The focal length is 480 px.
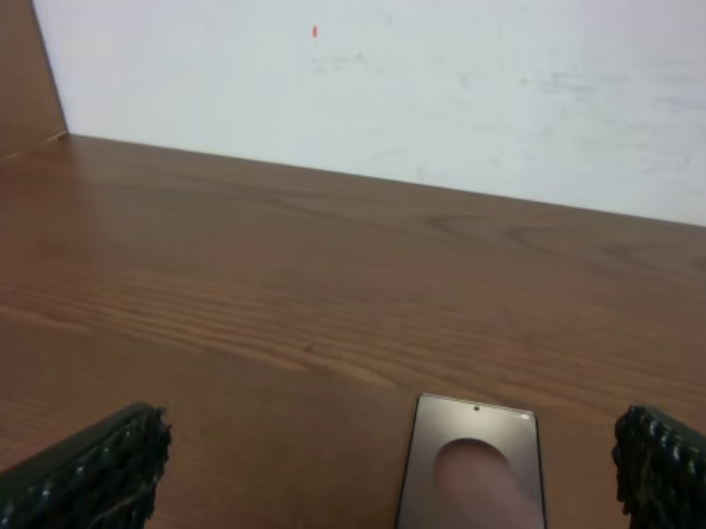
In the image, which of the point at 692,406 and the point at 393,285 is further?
the point at 393,285

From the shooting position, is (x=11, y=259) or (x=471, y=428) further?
(x=11, y=259)

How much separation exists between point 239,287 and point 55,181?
30.9 centimetres

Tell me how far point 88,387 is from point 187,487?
0.104m

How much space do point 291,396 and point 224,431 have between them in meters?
0.046

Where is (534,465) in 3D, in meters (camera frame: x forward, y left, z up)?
(0.259, -0.102, -0.113)

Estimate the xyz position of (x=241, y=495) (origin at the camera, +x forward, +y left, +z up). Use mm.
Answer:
(255, 58, -121)

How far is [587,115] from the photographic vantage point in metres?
0.523

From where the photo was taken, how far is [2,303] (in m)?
0.382

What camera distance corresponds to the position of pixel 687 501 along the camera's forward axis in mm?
69

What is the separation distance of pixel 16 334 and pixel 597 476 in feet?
1.291

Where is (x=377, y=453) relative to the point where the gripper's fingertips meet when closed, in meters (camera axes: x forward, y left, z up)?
(0.183, -0.007, -0.076)

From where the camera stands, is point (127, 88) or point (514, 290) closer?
point (514, 290)

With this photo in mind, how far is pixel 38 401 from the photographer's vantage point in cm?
30.4

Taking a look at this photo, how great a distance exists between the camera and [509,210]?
0.561 meters

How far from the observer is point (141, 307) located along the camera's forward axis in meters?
0.382

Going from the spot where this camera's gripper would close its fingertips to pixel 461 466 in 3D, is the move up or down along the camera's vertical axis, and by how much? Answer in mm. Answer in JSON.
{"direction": "down", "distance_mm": 81}

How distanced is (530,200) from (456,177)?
98mm

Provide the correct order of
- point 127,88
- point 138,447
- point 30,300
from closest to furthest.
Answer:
point 138,447 → point 30,300 → point 127,88

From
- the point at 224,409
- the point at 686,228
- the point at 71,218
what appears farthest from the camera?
the point at 686,228

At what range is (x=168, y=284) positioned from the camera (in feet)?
1.344

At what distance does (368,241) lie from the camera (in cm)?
48.4

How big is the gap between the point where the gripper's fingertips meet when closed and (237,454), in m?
0.208

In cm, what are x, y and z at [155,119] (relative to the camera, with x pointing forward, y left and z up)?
(65.3, 25.9, 19.1)

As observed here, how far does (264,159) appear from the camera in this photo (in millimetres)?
647

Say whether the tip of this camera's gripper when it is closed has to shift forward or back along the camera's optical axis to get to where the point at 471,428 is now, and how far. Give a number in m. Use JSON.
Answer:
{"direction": "forward", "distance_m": 0.185}

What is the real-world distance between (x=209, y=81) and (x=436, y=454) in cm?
52.7
